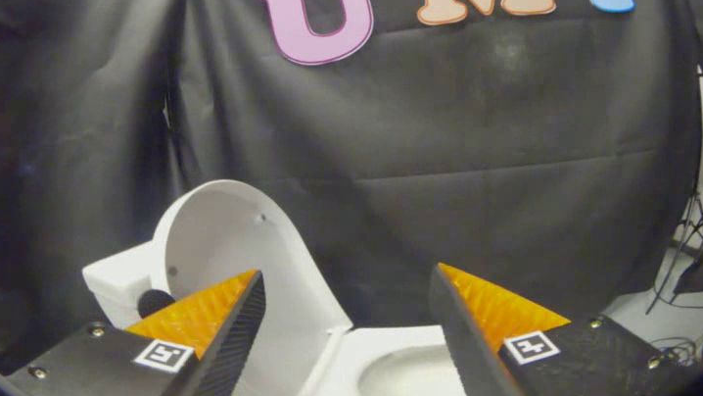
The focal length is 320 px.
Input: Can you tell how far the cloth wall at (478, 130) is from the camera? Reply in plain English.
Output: 69.8 cm from the camera.
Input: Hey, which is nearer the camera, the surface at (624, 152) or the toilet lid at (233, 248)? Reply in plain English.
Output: It looks like the toilet lid at (233, 248) is nearer.
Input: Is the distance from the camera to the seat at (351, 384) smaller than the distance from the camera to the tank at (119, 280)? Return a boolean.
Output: false
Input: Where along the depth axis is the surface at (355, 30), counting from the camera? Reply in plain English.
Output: Its depth is about 69.3 cm.
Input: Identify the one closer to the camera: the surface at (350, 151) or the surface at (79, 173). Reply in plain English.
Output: The surface at (79, 173), I think.
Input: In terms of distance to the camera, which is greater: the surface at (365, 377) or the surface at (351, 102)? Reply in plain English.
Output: The surface at (351, 102) is further away.
